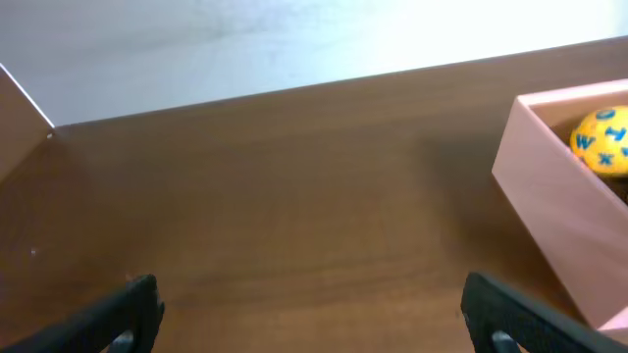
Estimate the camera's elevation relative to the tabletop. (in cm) Approximately 29.2 centimetres.
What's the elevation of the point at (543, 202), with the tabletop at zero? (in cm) Approximately 4.2 centimetres.
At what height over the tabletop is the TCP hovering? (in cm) Approximately 20.3 centimetres.
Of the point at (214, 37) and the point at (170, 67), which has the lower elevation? The point at (170, 67).
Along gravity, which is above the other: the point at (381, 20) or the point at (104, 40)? The point at (104, 40).
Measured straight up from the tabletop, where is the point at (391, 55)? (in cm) Approximately 3.1 centimetres.
